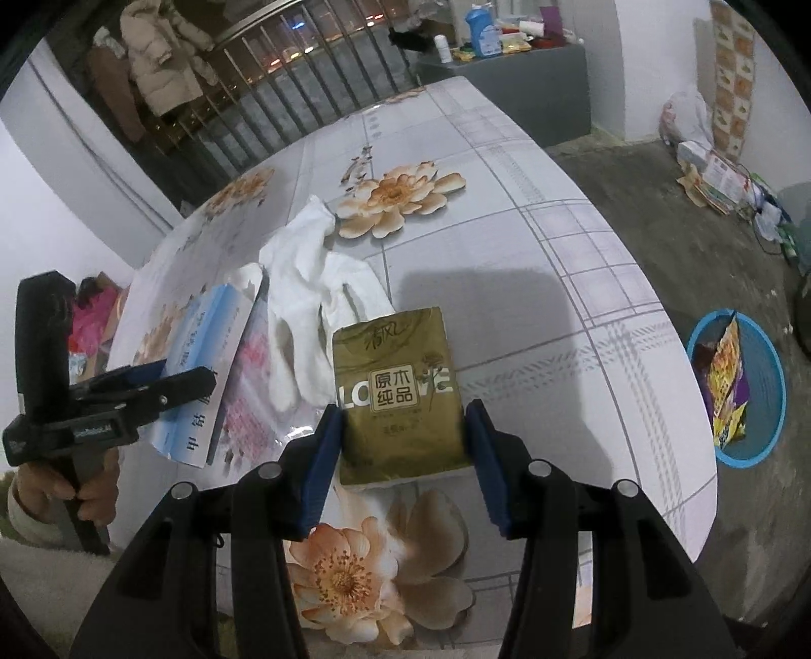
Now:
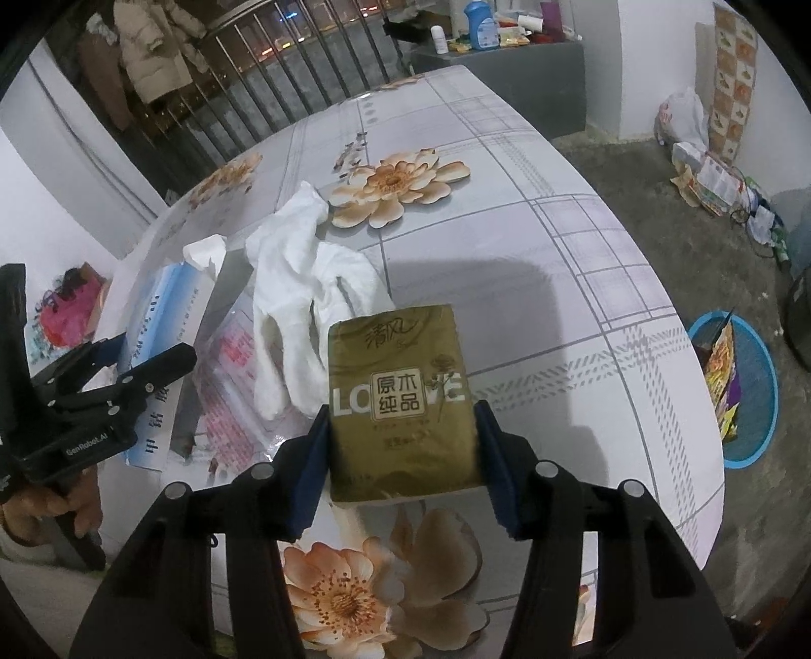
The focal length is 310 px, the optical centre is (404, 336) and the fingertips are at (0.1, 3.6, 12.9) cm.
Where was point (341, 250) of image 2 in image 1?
[347, 259]
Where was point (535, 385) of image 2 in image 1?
[519, 378]
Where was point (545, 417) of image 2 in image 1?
[528, 408]
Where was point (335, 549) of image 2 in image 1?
[337, 528]
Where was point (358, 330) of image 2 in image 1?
[357, 335]
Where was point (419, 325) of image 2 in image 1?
[411, 327]
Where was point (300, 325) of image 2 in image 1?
[310, 328]
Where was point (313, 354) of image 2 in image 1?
[321, 353]
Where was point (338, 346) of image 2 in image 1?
[341, 349]
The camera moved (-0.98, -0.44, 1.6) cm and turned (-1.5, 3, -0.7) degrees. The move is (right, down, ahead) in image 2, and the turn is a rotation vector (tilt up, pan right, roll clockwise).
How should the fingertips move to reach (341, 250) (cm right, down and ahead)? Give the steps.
In image 1: (347, 259)
Lens distortion: small
Without the rotation = (347, 259) rotated by (1.5, -3, 0.7) degrees = (331, 249)
Parallax in x = 331 - 341 = -10 px
Pixels from centre = 331 - 404 = -73 px
Depth = (focal length × move right - pixels from centre × move ahead) / parallax = (310 × (-0.98) - (-73) × 1.6) / (-10) = (-303.8 - (-116.8)) / (-10) = -187 / (-10) = 18.7 cm
Right of the camera ≈ -4.0 cm
Down from the camera ≈ -5.4 cm
From the fingertips = (right, down, depth) - fingertips = (-4.0, -5.4, 18.7) - (0.1, 3.6, 12.9) = (-4.1, -9.0, 5.8) cm
Is that point where the fingertips would close? no
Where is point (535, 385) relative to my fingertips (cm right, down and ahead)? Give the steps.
In image 1: (519, 378)
Lens distortion: too large to triangulate
Depth ≈ 12.3 cm
Right of the camera ≈ 5.6 cm
Down from the camera ≈ 2.1 cm
From the fingertips = (right, down, depth) - fingertips = (5.6, 2.1, 12.3) - (0.1, 3.6, 12.9) = (5.5, -1.5, -0.6) cm
Is that point where the fingertips would close? no
